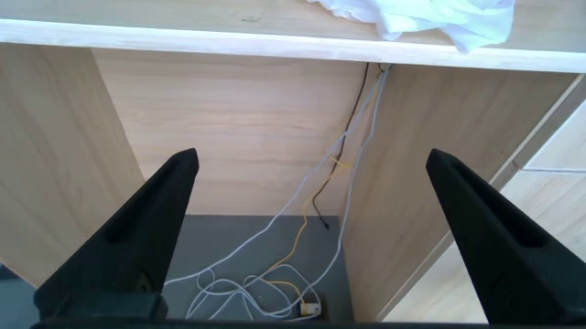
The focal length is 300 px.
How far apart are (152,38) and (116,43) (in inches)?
1.05

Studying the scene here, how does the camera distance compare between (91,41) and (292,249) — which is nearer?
(91,41)

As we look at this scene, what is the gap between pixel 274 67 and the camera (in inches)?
31.84

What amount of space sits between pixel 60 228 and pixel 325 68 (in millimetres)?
722

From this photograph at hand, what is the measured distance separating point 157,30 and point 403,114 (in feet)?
1.977

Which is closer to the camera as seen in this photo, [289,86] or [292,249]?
[289,86]

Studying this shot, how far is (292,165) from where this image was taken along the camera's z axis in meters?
1.069

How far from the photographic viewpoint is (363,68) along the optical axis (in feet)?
2.675

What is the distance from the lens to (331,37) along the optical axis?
0.228 m

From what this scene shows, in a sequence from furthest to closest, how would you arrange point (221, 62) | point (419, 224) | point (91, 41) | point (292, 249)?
1. point (292, 249)
2. point (221, 62)
3. point (419, 224)
4. point (91, 41)

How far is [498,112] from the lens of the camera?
0.419m

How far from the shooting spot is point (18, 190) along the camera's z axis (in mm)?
564

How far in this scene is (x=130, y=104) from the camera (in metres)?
0.877

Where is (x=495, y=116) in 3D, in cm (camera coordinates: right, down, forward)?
(27.5, -7.5, 42.3)

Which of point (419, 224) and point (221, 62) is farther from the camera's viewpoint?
point (221, 62)

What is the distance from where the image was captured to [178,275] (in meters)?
1.096

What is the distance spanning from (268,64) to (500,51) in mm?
638

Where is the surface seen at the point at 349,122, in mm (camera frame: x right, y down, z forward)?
(167, -148, 932)

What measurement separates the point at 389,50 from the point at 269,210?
1060 mm

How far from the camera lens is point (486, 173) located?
1.438 feet

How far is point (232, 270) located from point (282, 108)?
0.615 metres

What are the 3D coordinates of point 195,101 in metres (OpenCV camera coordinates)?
(-0.278, -0.197, 0.877)

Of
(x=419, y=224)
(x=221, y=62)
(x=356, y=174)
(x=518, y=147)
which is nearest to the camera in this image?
(x=518, y=147)
